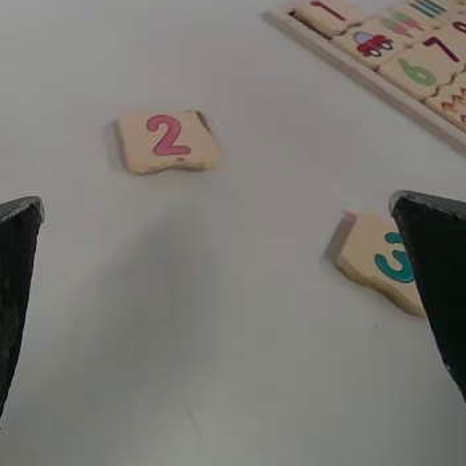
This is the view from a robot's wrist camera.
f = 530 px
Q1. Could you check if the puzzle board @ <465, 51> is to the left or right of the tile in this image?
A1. right

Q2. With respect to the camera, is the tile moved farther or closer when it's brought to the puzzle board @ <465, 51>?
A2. farther

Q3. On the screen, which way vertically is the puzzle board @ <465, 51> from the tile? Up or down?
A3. up

